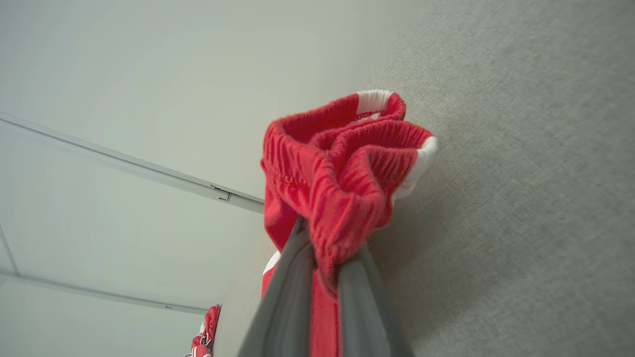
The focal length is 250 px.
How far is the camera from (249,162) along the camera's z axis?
0.79 m

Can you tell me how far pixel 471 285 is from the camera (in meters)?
0.11

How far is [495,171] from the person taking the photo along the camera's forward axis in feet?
0.40

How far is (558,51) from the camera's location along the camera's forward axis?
111 mm

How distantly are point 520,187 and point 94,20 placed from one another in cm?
76.5

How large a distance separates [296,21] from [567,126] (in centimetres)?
56.4

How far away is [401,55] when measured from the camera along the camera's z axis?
0.738 ft

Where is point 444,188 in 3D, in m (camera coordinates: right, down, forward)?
(0.074, 0.006, 0.142)

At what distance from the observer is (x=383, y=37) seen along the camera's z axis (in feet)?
0.89

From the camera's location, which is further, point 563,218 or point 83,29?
point 83,29

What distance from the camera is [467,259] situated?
0.12m

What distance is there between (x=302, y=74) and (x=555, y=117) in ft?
1.90

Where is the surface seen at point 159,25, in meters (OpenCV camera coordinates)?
(-0.340, -0.331, 0.519)

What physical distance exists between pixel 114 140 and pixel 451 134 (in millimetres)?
820

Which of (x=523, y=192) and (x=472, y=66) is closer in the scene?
(x=523, y=192)

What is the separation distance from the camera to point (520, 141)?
0.11 meters

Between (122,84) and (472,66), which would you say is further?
(122,84)
